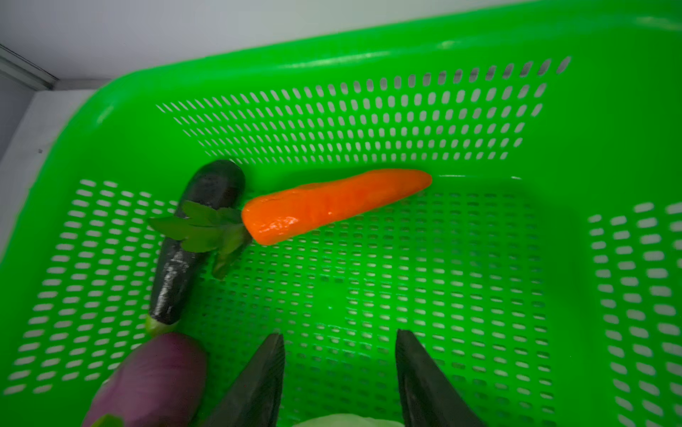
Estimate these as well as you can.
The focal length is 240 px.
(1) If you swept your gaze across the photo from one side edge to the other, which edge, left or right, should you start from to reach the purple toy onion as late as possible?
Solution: right
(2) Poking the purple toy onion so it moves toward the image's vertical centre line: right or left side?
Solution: left
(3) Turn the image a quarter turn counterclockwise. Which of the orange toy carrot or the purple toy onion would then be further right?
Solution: the purple toy onion
